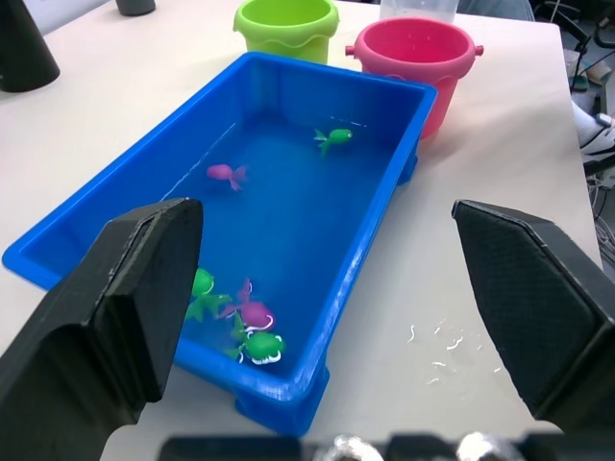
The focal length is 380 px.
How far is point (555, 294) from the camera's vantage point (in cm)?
6.3

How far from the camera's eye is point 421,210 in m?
0.345

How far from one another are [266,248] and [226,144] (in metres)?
0.136

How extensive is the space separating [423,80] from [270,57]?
15.4 centimetres

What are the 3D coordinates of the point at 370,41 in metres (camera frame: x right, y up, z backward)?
(0.069, 0.189, -0.406)

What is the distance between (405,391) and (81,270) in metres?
0.226

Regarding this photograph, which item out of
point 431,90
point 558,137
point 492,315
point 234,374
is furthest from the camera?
point 558,137

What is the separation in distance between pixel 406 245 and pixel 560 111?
31.9 cm

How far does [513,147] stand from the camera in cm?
41.7

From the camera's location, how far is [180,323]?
8.0 centimetres

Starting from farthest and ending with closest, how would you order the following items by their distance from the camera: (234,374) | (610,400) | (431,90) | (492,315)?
(431,90)
(234,374)
(492,315)
(610,400)

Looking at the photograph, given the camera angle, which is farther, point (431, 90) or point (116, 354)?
point (431, 90)

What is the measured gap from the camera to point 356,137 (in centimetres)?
40.2

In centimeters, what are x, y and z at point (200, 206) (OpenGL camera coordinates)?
(-2.7, 0.4, -9.8)

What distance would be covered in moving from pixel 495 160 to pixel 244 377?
34.6cm

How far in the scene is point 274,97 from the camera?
409 mm

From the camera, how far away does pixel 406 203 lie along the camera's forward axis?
35.1 centimetres

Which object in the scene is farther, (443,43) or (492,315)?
(443,43)

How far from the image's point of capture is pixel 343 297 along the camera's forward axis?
0.678 ft

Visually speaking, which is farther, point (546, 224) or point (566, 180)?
point (566, 180)

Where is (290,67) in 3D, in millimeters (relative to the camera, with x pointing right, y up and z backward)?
(-16, 155, -388)

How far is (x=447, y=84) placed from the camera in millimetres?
368

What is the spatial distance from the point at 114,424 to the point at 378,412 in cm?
19.8
